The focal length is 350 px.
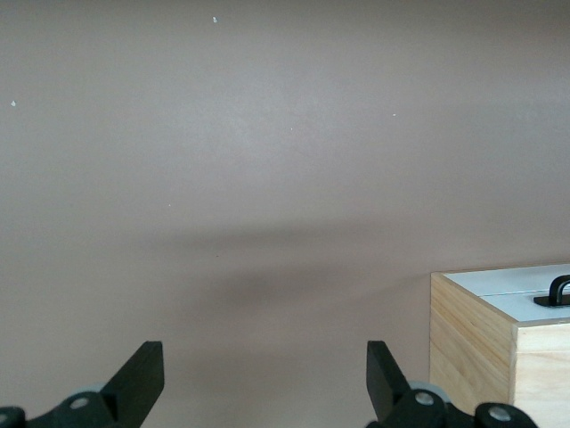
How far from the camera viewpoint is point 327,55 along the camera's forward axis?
1.706 ft

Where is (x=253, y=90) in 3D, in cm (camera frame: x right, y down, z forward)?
(-5.2, -19.3, 52.2)

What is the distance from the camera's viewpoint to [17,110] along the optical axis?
0.504 meters

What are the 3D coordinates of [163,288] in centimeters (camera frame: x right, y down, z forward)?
(-20.2, 11.5, 56.0)

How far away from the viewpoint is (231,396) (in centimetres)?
59.8

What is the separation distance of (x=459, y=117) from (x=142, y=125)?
0.494 metres

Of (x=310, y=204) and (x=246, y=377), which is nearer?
(x=310, y=204)

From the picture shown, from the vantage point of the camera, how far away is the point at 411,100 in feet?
1.765

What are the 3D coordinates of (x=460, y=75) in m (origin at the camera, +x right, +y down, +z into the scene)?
(0.271, -0.223, 0.536)

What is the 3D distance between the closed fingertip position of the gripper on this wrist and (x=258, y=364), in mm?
469

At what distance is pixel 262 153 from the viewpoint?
1.764 ft

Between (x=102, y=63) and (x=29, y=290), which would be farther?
(x=29, y=290)

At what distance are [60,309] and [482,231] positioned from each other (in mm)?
710

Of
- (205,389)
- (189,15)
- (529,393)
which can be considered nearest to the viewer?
(529,393)

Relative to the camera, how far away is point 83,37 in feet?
1.624

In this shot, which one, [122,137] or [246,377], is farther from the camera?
[246,377]

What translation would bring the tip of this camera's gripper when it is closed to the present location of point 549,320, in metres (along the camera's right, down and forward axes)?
(0.311, 0.056, 0.229)

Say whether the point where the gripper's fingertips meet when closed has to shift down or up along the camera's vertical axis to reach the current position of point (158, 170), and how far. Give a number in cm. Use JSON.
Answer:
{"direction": "up", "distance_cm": 13.5}

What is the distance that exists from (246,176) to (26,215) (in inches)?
13.55

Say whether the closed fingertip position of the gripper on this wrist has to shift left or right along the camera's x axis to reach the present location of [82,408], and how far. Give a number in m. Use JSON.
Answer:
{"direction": "left", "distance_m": 0.050}

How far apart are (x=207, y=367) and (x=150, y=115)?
421 millimetres

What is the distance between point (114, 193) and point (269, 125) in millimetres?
262

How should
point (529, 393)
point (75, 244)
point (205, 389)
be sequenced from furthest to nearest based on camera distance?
point (205, 389)
point (75, 244)
point (529, 393)

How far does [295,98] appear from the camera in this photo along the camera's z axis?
0.527 meters

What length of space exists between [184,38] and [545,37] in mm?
552

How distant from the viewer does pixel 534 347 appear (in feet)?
1.274

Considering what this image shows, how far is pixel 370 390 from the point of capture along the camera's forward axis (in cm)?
14.4
